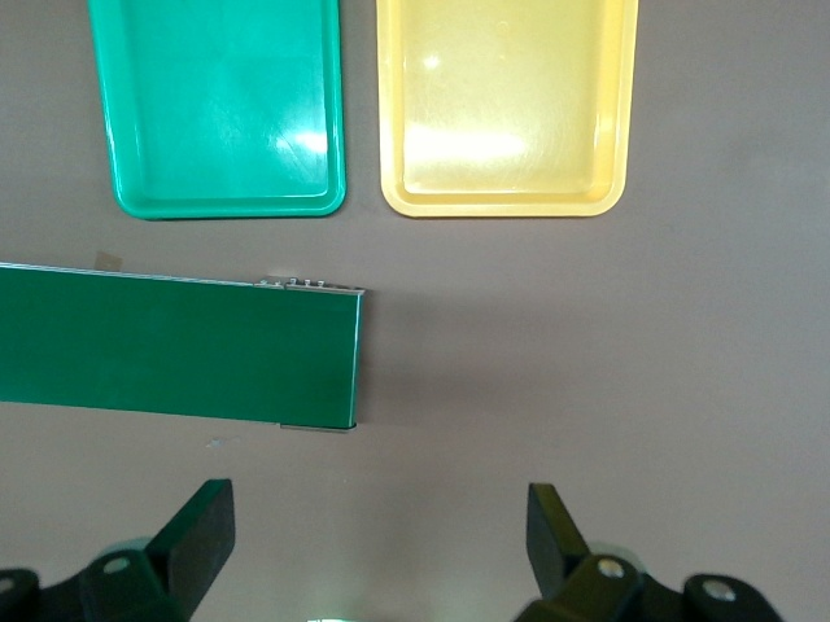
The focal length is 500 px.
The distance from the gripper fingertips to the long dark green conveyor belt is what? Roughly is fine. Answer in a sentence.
The fingertips are 44 cm from the long dark green conveyor belt.
